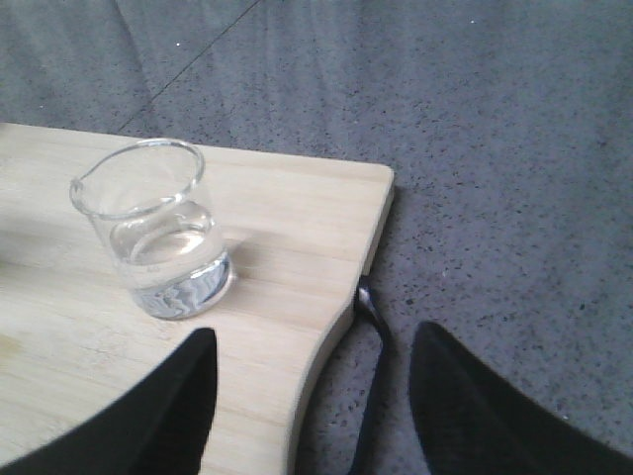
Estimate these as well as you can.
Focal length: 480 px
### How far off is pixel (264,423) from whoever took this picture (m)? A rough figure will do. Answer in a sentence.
Pixel (264,423) lies at roughly 0.16 metres from the camera.

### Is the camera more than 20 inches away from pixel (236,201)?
no

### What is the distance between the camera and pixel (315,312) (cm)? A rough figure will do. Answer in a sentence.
Relative to the camera, pixel (315,312) sits at a depth of 20 centimetres.

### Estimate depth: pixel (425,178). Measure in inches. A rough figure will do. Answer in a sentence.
The estimated depth of pixel (425,178) from the camera is 11 inches.

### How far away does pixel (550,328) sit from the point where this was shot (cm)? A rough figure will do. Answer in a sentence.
Measured from the camera, pixel (550,328) is 20 centimetres away.

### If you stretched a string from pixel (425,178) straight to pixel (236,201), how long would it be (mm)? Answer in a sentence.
Pixel (425,178) and pixel (236,201) sit about 112 millimetres from each other.

